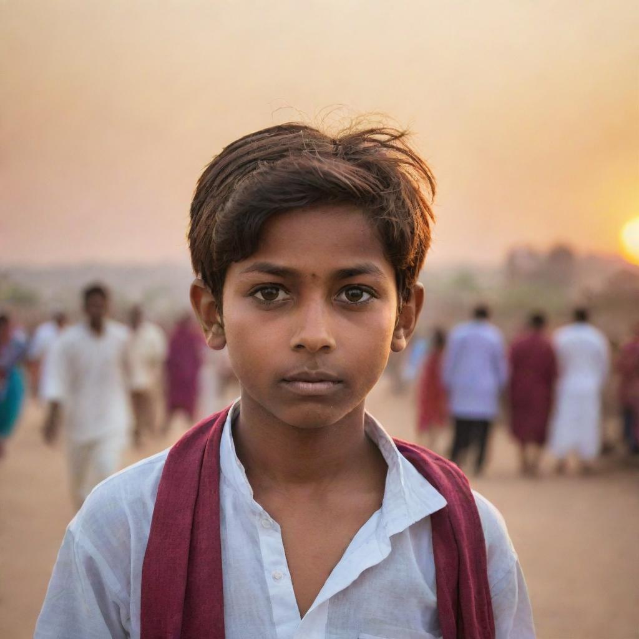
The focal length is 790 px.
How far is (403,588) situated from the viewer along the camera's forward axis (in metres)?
1.58

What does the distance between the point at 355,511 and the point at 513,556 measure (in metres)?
0.36

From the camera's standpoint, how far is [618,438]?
11.4 m

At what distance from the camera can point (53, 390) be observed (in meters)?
6.25

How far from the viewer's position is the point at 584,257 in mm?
28547

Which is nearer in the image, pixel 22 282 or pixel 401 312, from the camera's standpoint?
pixel 401 312

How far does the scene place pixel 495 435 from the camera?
1477 cm

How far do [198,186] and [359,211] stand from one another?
39 centimetres

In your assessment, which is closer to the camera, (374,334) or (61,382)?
(374,334)

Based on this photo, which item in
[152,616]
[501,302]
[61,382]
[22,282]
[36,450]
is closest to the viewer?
[152,616]

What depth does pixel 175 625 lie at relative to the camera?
144 cm

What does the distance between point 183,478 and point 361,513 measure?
0.39m

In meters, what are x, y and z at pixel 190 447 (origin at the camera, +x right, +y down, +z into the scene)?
(-0.28, 0.28, 1.72)

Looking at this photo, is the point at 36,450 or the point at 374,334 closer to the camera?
the point at 374,334

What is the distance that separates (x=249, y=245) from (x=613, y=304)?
17.3m

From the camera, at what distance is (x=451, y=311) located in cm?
2355

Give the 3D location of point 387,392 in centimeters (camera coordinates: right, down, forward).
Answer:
(178, 189, 2066)

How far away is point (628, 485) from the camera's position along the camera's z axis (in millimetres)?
9297

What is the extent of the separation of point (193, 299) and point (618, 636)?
4.12 m

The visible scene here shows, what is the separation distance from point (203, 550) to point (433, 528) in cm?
49

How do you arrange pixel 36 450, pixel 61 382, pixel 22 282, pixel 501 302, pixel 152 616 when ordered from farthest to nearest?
pixel 22 282 → pixel 501 302 → pixel 36 450 → pixel 61 382 → pixel 152 616

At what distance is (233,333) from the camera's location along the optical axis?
159cm

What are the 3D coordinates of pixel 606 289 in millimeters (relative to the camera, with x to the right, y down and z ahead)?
(6543, -689, 18094)
